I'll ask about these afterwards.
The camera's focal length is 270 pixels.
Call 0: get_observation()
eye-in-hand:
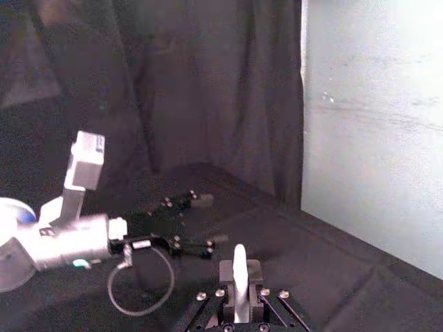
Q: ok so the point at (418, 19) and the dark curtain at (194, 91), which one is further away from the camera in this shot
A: The dark curtain at (194, 91)
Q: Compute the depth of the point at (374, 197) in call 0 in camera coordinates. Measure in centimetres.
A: 76.6 cm
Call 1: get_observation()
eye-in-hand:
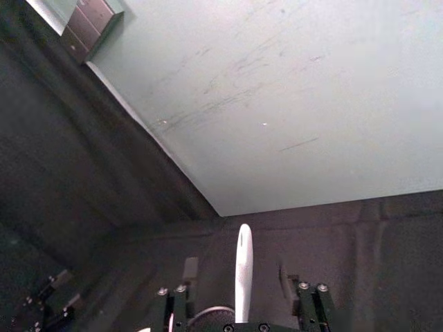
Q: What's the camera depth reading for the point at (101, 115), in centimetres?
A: 90.5 cm
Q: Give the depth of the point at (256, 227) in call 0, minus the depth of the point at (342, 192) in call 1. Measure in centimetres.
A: -22.5 cm
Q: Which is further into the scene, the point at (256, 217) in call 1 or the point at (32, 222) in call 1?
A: The point at (32, 222) in call 1
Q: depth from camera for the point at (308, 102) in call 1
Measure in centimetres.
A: 64.8 cm
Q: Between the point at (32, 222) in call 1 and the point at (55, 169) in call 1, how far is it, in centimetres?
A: 17.2 cm
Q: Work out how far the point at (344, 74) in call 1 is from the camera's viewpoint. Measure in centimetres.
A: 57.5 cm
